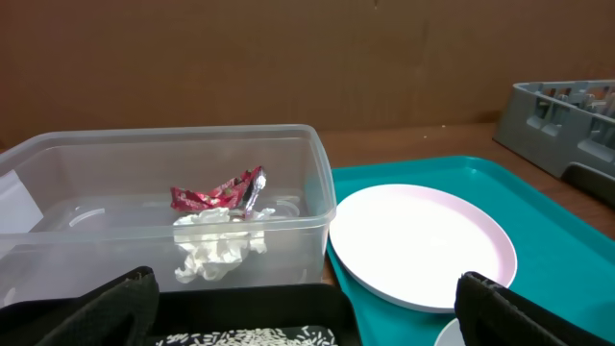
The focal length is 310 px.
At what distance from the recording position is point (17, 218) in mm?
300

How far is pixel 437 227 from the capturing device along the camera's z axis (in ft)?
1.177

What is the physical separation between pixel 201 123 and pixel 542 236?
545 millimetres

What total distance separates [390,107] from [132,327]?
60.1 centimetres

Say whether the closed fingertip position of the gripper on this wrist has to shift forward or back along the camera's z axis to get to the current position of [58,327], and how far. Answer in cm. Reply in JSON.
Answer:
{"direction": "back", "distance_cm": 3.6}

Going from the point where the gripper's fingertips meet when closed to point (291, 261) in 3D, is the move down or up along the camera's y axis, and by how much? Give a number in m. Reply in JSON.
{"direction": "down", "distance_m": 0.036}

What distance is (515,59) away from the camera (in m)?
0.614

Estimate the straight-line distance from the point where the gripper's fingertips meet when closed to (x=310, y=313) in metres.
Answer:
0.176

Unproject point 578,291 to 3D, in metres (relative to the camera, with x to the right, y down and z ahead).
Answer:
(0.252, 0.110, 0.289)

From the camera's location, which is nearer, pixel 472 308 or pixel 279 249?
pixel 472 308

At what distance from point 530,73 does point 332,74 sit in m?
0.420

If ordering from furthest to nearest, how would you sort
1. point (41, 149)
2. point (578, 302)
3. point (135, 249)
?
point (41, 149)
point (578, 302)
point (135, 249)

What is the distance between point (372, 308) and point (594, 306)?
19.9 cm

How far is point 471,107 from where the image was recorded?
2.132 ft

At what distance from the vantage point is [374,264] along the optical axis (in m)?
0.309

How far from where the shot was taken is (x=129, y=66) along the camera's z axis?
51.6 centimetres

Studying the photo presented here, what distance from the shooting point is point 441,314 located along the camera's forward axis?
26.8 centimetres

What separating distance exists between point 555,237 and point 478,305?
14.20 inches

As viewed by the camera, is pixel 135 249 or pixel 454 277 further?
pixel 454 277

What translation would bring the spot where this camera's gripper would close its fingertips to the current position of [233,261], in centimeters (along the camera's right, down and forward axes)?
(-5.6, 3.3, 14.3)

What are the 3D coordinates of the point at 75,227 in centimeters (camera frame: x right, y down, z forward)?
(-26.6, 6.0, 35.2)

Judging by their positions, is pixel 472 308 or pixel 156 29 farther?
pixel 156 29

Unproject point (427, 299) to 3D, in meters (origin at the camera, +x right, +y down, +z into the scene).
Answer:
(0.105, 0.111, 0.276)

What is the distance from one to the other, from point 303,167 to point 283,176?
1.11 inches

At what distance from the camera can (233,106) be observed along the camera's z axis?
1.871 feet

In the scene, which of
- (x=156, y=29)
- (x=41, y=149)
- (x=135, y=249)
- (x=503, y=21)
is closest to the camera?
(x=135, y=249)

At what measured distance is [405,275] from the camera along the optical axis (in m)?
0.299
